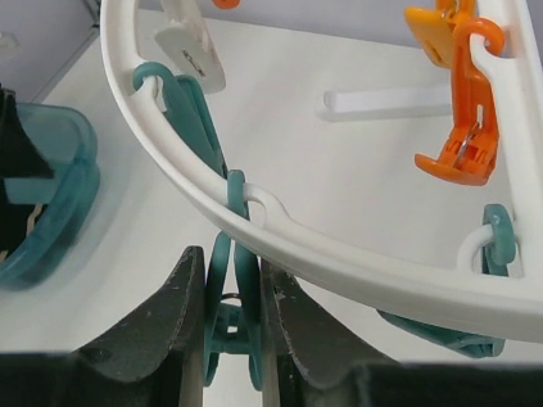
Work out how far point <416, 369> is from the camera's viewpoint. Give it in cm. approximately 3.5 cm
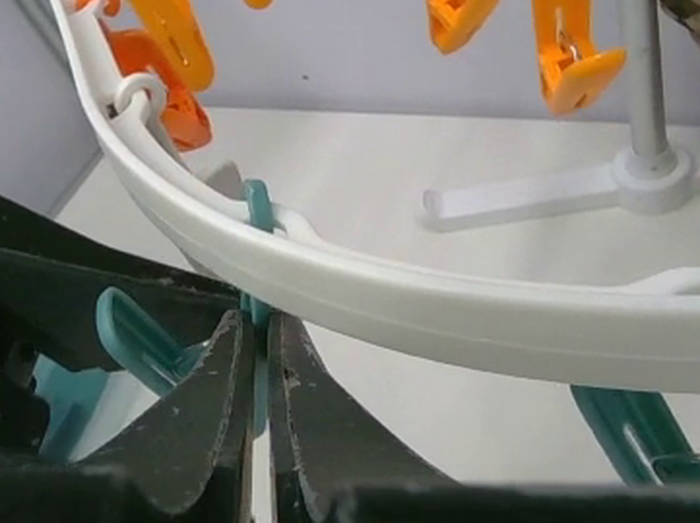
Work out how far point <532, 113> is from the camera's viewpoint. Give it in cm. approximately 71.3 cm
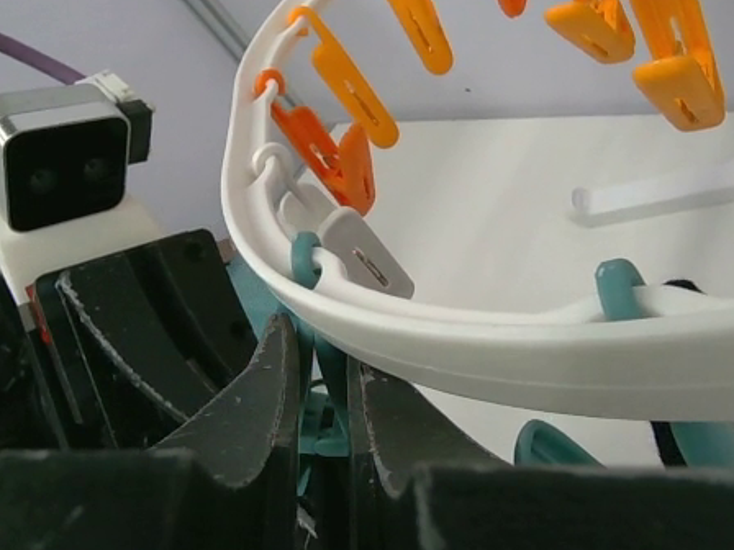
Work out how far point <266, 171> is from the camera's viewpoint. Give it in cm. approximately 16.7 cm
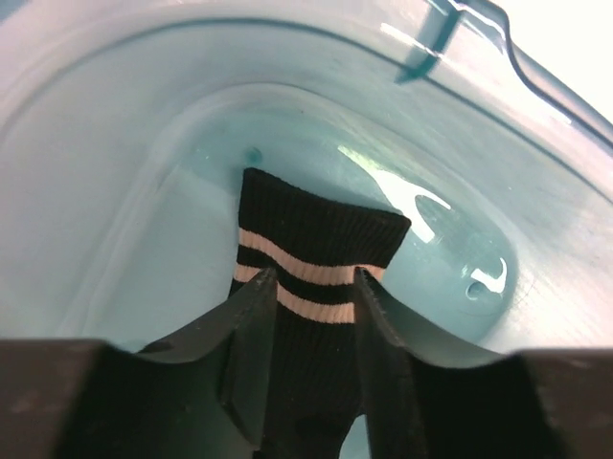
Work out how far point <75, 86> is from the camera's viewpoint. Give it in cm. approximately 7.3 cm
